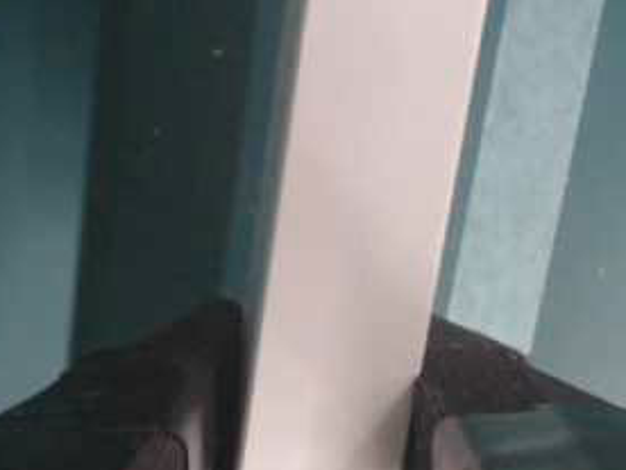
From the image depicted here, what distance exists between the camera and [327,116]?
0.394ft

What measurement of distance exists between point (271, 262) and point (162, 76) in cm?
5.4

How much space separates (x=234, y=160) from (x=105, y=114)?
16 millimetres

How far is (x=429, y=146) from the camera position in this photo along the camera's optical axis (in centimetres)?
12.2

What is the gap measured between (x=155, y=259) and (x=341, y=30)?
6.6cm

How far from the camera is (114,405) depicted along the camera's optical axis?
0.362ft

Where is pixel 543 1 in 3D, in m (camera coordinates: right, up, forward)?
(0.027, 0.028, 0.171)

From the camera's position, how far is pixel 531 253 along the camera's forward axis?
180 millimetres

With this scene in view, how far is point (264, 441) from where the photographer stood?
12.8cm

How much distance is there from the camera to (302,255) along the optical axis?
0.123 metres

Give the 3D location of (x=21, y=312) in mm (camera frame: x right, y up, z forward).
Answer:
(-36, -10, 179)

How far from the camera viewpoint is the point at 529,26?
0.565 feet

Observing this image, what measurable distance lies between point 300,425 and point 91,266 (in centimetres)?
5.8

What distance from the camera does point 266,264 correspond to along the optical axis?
0.123m

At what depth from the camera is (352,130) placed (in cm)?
12.1

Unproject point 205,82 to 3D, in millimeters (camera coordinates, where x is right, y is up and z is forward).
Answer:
(-13, 18, 171)
